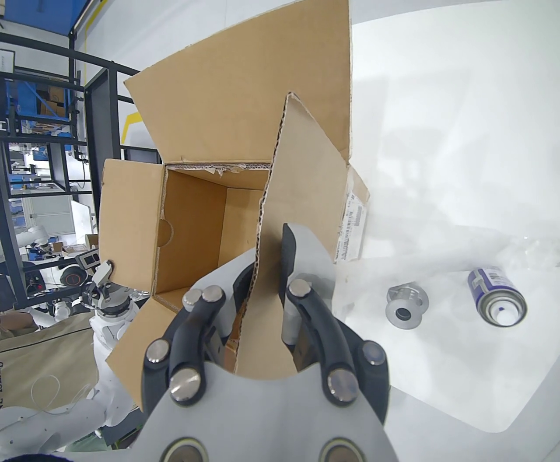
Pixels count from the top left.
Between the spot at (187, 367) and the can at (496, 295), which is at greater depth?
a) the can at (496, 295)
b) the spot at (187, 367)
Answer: a
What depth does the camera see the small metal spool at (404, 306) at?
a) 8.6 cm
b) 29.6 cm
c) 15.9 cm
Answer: b
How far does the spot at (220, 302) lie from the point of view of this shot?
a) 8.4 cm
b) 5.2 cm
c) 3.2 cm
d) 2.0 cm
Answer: a
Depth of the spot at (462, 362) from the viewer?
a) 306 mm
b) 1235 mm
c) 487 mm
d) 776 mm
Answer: a
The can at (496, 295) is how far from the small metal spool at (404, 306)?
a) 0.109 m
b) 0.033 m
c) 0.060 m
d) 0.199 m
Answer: a
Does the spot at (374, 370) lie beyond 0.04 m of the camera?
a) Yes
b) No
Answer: a
